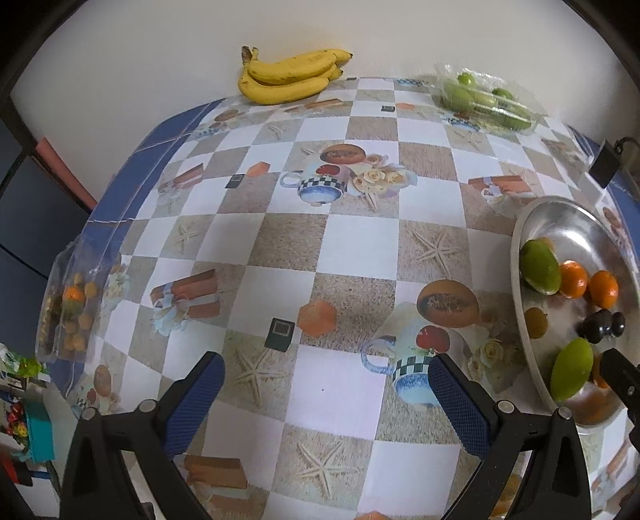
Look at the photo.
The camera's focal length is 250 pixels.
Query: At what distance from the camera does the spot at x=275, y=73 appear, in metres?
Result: 0.309 metres
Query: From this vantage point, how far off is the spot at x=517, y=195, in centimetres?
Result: 20.4 centimetres
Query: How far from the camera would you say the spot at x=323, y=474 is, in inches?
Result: 5.5 inches
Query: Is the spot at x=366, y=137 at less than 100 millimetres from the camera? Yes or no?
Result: no
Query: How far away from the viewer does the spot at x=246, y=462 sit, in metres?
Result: 0.148 metres
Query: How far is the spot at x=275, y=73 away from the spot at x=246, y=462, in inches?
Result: 20.9 inches
